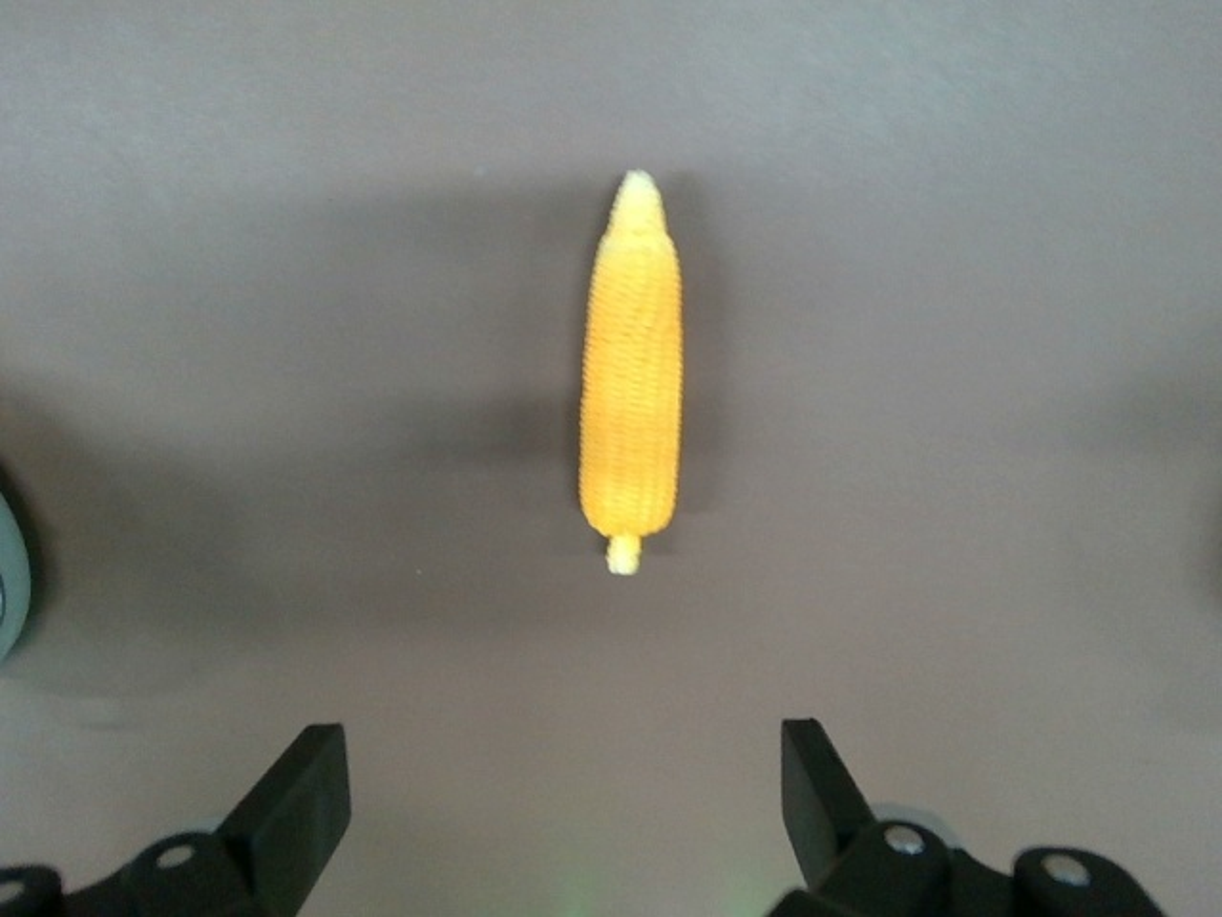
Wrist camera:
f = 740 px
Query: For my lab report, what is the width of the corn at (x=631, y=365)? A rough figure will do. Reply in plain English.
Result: A grasp on the corn at (x=631, y=365) requires a jaw opening of about 5 cm.
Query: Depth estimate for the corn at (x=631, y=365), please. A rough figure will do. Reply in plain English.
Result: The corn at (x=631, y=365) has a depth from the camera of 35 cm.
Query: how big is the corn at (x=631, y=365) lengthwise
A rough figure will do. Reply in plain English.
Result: Along its longest axis, the corn at (x=631, y=365) measures 21 cm.
